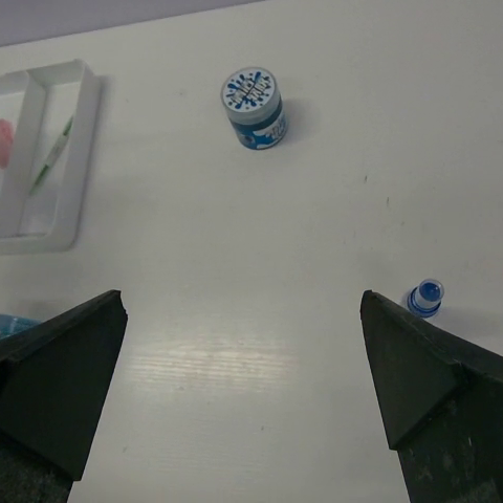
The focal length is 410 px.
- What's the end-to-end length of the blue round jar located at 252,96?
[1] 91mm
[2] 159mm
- [1]
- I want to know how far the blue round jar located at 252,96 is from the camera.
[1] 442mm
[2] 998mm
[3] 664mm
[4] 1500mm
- [1]
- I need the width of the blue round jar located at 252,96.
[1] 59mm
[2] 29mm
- [1]
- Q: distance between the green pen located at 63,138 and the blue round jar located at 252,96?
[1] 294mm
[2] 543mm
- [1]
